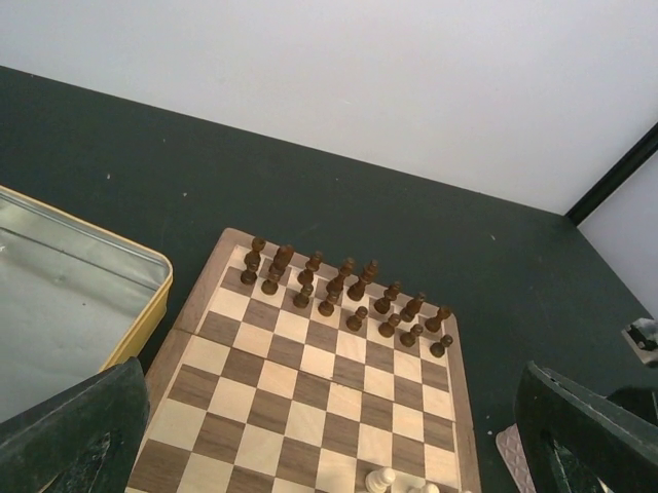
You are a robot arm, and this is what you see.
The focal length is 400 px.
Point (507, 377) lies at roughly 478 mm from the camera.
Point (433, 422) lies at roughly 365 mm from the camera.
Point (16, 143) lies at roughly 447 mm from the camera.
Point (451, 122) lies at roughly 733 mm from the camera.
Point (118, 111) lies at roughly 562 mm from the camera.
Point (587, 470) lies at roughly 78 mm from the camera.
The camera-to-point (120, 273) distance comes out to 368 mm.
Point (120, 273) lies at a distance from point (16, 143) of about 227 mm.
